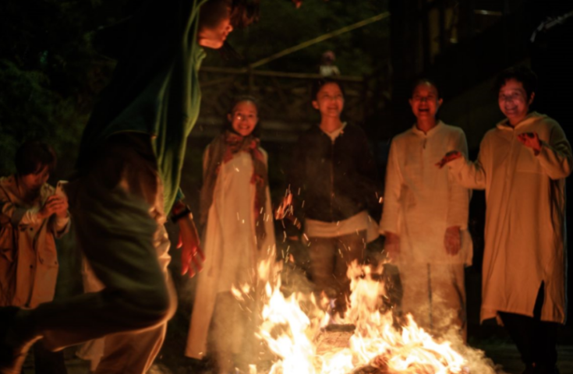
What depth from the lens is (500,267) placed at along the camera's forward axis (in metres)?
5.81

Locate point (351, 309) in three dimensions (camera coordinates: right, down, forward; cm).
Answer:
(59, 112, 596)

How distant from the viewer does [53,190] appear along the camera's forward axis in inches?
250

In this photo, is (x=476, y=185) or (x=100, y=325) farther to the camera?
(x=476, y=185)

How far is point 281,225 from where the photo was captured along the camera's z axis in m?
9.00

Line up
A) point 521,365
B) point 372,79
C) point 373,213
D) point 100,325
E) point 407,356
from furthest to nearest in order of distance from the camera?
point 372,79
point 373,213
point 521,365
point 407,356
point 100,325

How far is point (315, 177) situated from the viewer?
7129 mm

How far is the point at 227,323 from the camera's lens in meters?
6.92

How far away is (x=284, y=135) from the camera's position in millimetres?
21090

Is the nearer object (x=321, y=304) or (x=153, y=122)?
(x=153, y=122)

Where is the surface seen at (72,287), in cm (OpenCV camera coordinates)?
(-460, 216, 1413)

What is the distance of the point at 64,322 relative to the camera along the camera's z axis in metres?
2.72

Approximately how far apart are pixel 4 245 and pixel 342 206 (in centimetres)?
332

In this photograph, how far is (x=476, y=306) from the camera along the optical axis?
41.3 ft

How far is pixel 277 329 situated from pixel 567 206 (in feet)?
18.2

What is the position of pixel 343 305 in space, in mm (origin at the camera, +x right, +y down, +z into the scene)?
(580, 1210, 6650)

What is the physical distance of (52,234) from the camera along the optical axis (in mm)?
6143

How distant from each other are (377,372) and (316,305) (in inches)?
85.9

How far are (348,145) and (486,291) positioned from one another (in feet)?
7.18

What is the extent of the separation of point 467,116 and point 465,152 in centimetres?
658

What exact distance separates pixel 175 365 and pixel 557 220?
447 cm

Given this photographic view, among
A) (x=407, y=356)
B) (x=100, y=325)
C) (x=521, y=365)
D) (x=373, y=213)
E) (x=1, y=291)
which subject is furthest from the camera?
(x=373, y=213)
